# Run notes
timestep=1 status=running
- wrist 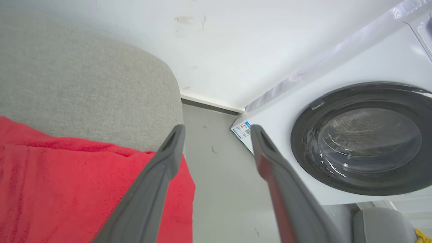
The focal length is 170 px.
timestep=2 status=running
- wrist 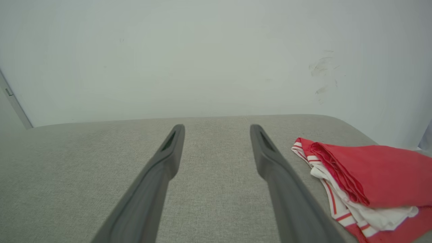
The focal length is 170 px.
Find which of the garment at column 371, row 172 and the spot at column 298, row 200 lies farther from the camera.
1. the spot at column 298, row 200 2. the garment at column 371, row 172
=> 2.
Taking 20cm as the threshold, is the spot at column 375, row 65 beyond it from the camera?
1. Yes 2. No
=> 1.
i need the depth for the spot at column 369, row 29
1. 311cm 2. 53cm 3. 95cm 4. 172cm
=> 2.
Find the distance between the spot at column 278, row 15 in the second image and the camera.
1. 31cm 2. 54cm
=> 2.
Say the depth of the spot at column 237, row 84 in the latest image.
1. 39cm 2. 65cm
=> 2.
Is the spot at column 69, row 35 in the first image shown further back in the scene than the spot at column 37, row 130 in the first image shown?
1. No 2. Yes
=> 2.
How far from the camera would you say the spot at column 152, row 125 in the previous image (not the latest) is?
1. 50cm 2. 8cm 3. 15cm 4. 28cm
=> 4.
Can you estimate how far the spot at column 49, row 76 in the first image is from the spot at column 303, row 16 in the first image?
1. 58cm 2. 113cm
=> 1.
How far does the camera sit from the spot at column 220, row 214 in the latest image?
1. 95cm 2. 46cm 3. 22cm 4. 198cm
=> 3.
